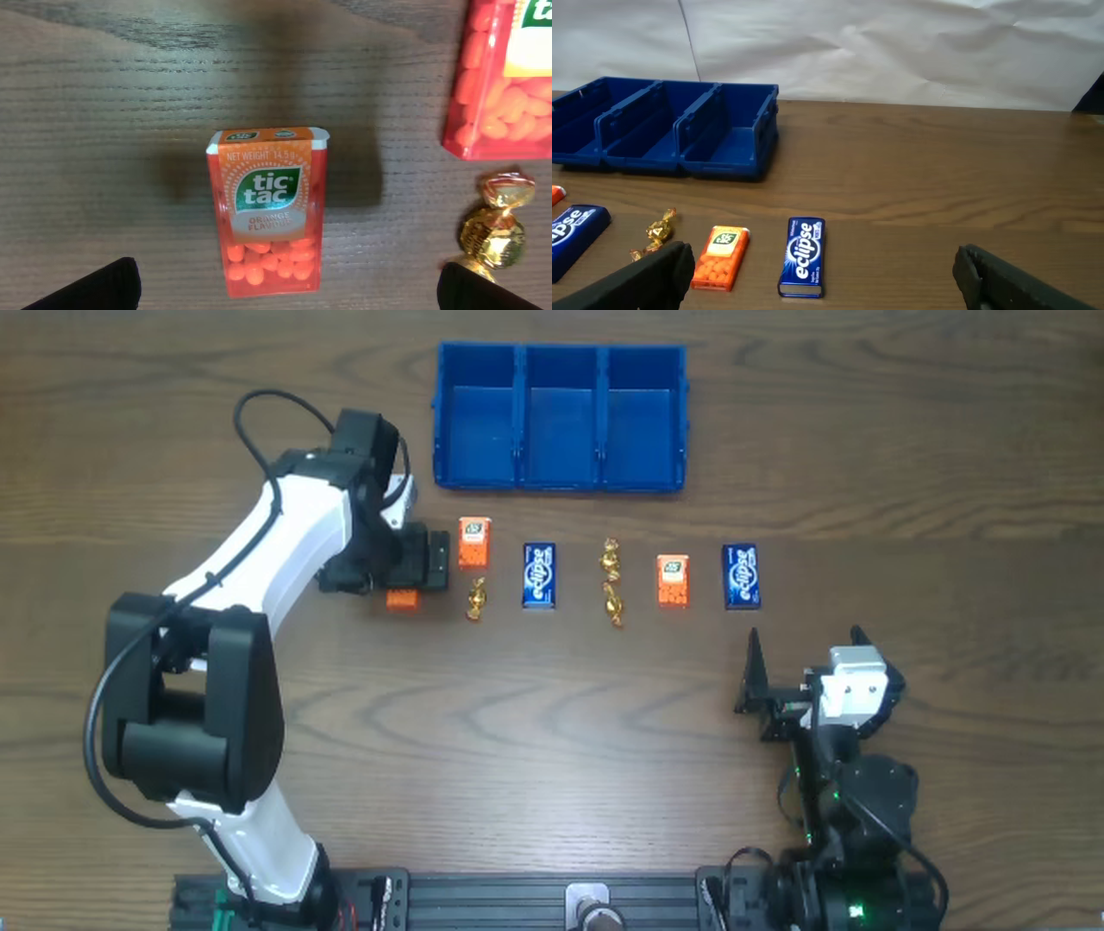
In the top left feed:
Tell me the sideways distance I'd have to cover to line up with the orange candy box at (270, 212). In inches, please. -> 0.2 to the left
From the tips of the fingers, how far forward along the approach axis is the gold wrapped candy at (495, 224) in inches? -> 1.2
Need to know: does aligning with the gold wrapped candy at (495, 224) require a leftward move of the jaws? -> No
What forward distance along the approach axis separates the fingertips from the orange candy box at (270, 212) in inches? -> 0.6
